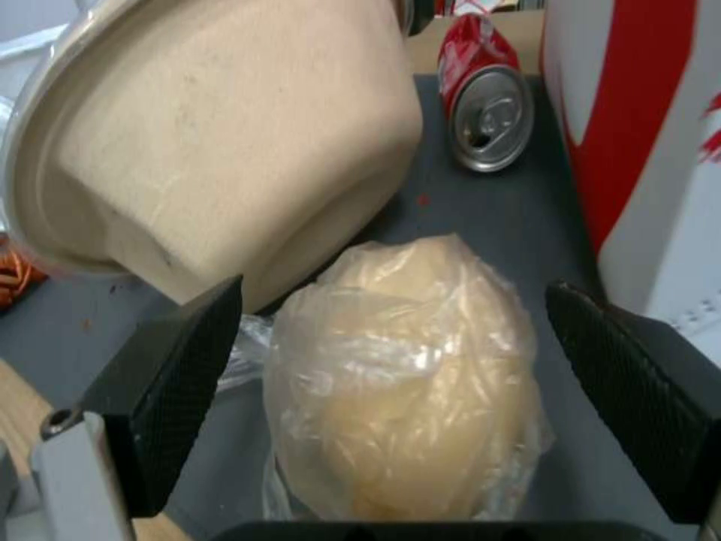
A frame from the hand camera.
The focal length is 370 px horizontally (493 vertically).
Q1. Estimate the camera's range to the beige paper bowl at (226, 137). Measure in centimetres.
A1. The depth of the beige paper bowl at (226, 137) is 13.2cm.

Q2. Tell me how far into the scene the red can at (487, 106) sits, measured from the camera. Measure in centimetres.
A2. The picture puts the red can at (487, 106) at a depth of 23.6cm.

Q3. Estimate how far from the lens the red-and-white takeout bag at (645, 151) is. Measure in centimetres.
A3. The camera sees the red-and-white takeout bag at (645, 151) at a depth of 12.3cm.

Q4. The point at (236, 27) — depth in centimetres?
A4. The point at (236, 27) lies at roughly 13.3cm from the camera.

